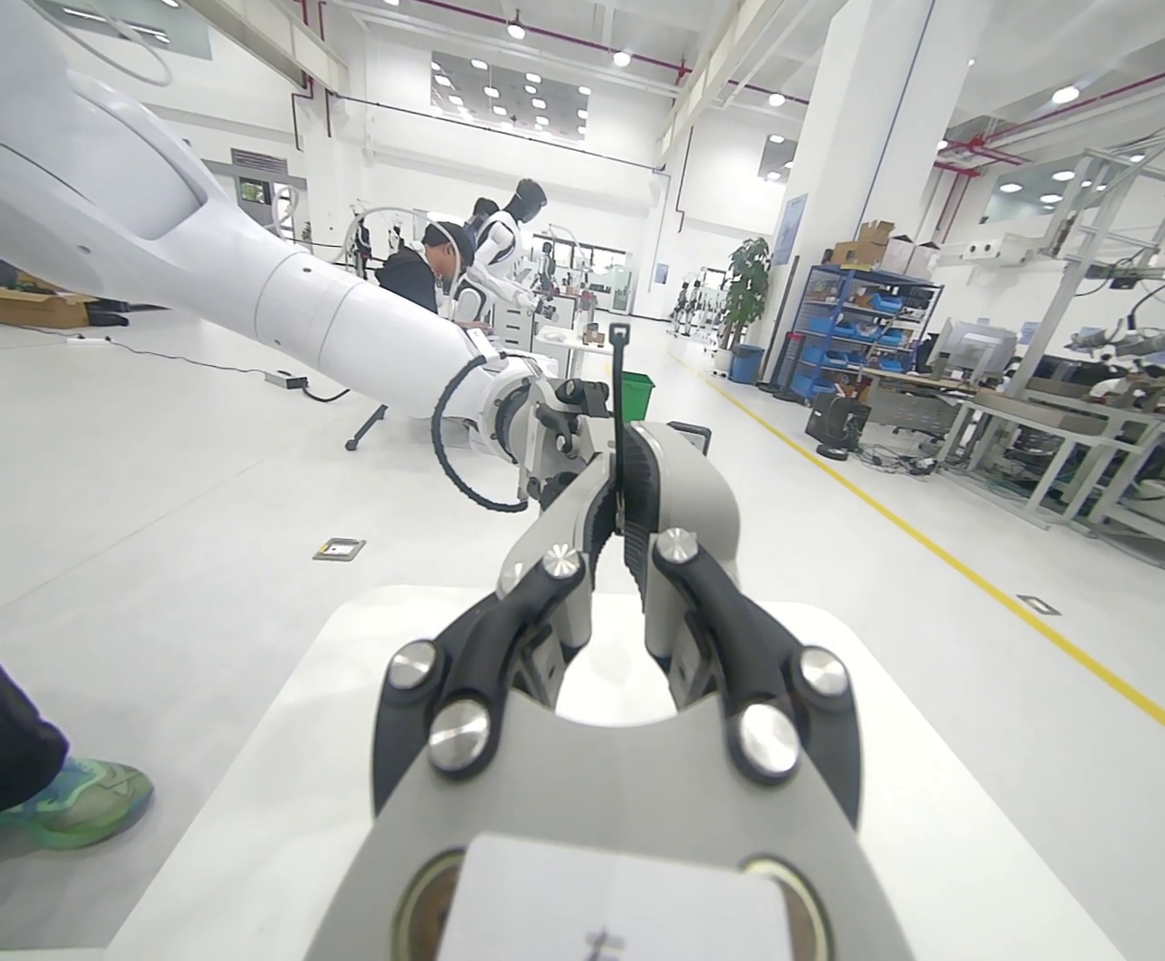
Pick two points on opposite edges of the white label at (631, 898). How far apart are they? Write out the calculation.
True span ≈ 3.4 cm
Edges: (453, 898), (784, 898)
Span in pixels = 784 - 453 = 331 px
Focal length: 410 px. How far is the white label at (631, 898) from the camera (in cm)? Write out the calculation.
Distance = focal length * true span / span in pixels = 410 * 3.4 / 331 = 4.2 cm
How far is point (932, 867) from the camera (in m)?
0.30
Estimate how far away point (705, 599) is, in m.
0.08
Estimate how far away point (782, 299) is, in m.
4.66
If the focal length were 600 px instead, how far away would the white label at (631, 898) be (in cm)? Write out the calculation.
Distance = focal length * true span / span in pixels = 600 * 3.4 / 331 = 6.2 cm
